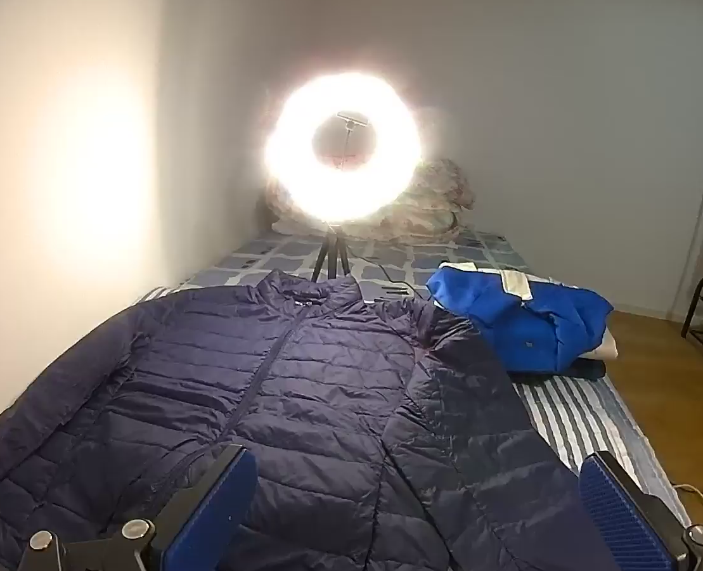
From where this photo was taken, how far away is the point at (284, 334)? Looks like 64.3 centimeters.
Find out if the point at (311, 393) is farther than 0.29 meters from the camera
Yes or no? yes
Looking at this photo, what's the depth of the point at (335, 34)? About 168.6 centimeters from the camera.
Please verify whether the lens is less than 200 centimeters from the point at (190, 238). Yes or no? yes
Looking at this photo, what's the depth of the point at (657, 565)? Around 5.1 centimeters.
